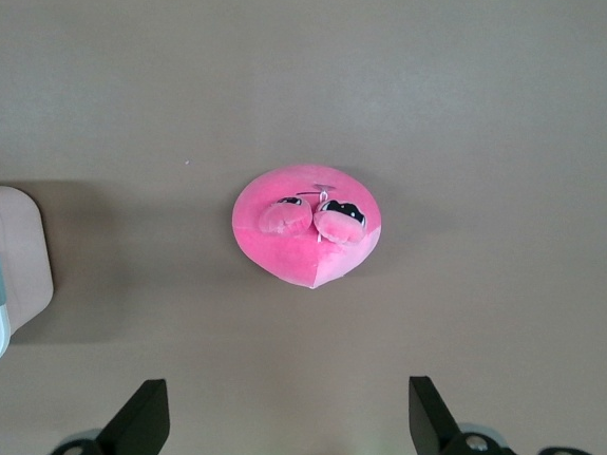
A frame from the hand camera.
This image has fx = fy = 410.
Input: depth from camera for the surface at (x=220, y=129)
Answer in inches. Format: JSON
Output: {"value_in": 22.8}
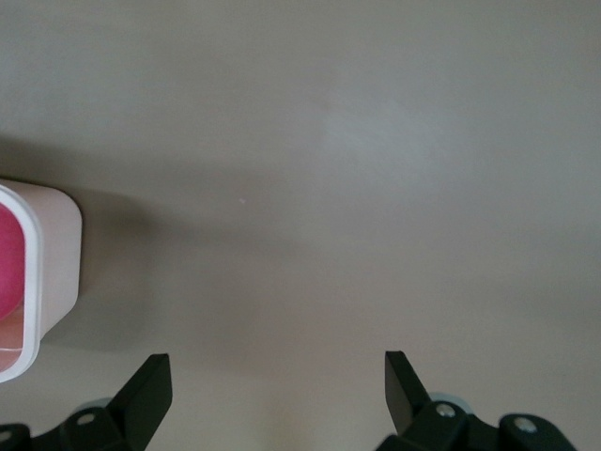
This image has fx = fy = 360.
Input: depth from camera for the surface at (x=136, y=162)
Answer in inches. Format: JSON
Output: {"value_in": 20.1}
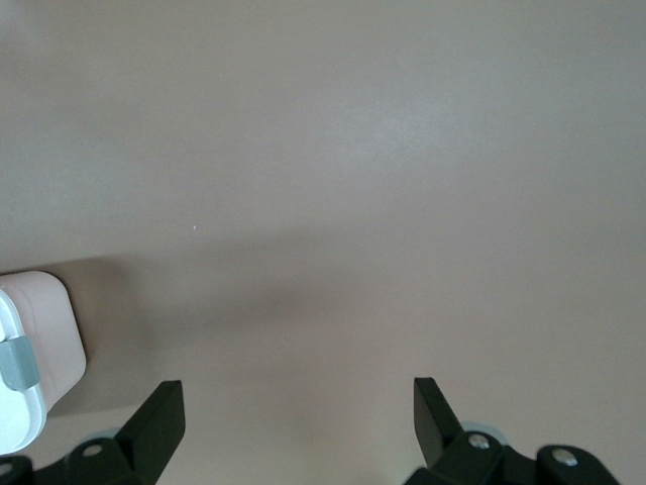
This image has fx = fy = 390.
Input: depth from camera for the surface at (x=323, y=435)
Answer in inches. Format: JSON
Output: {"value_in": 25.8}
